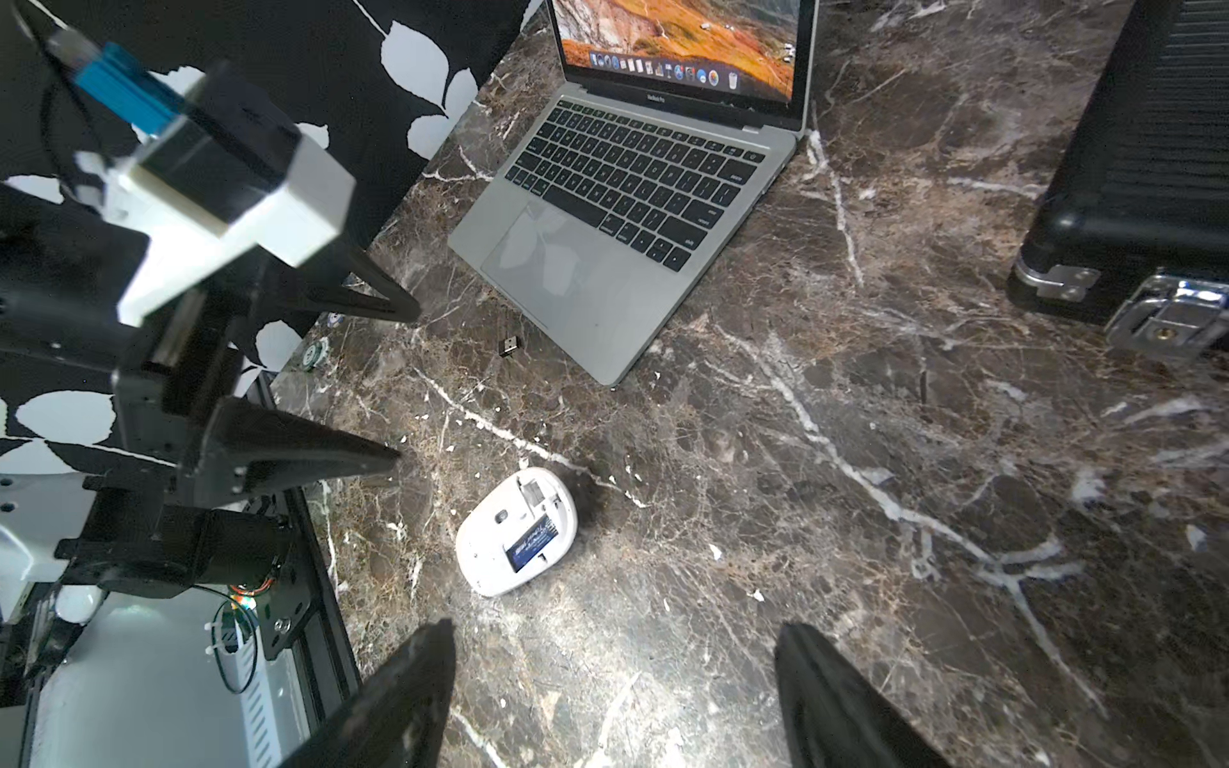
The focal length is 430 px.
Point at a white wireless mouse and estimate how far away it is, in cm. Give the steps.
Pixel: (518, 532)
Edges: (460, 568), (569, 495)
Apparent span = √((569 − 460)² + (568 − 495)²) = 131 px
Physical span ≈ 8.8 cm
Distance from the camera = focal length × physical span / apparent span = 430 × 8.8 / 131 = 28.9 cm
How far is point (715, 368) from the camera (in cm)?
27.9
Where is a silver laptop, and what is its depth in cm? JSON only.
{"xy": [650, 155], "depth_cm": 37.1}
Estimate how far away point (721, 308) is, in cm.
29.3
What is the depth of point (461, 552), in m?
0.289
